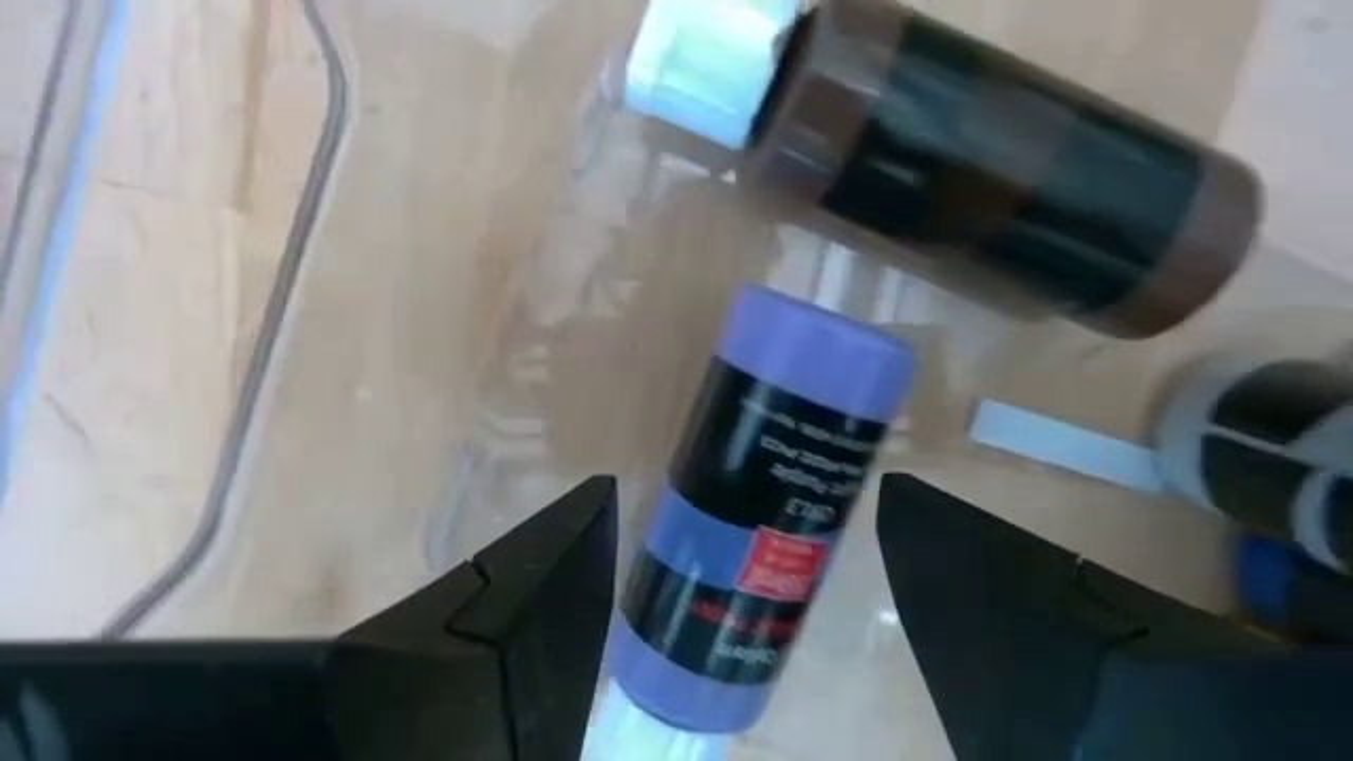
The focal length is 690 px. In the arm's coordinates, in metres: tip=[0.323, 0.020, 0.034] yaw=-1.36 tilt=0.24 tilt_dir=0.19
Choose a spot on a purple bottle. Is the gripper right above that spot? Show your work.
Purple bottle: pixel (772, 527)
Spot straight below the gripper: (745, 501)
Offset right in the picture ~ 0.004 m
Offset up in the picture ~ -0.002 m
Picture right, in the arm's axes = (cos(yaw), sin(yaw)) = (cos(-1.36), sin(-1.36)) = (0.209, -0.978)
Picture up, in the arm's axes = (-sin(yaw), cos(yaw)) = (0.978, 0.209)
Move = offset right * picture right + offset up * picture up = 0.004 * (0.209, -0.978) + (-0.002) * (0.978, 0.209) = (-0.001, -0.004) m
Target = tip + move = (0.323, 0.020) + (-0.001, -0.004) = (0.322, 0.016) m
Length of the move = sqrt((-0.001)**2 + (-0.004)**2) = 0.004 m
Lined up (within 0.02 m)? 0.004 < 0.02, so yes
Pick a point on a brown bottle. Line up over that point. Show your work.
Brown bottle: pixel (1015, 172)
Spot straight below the gripper: (745, 501)
Offset right in the picture ~ 0.037 m
Offset up in the picture ~ 0.050 m
Picture right, in the arm's axes = (cos(yaw), sin(yaw)) = (cos(-1.36), sin(-1.36)) = (0.209, -0.978)
Picture up, in the arm's axes = (-sin(yaw), cos(yaw)) = (0.978, 0.209)
Move = offset right * picture right + offset up * picture up = 0.037 * (0.209, -0.978) + 0.050 * (0.978, 0.209) = (0.057, -0.026) m
Target = tip + move = (0.323, 0.020) + (0.057, -0.026) = (0.380, -0.006) m
Length of the move = sqrt(0.057**2 + (-0.026)**2) = 0.063 m
Lined up before moving (within 0.02 m)? 0.063 >= 0.02, so no
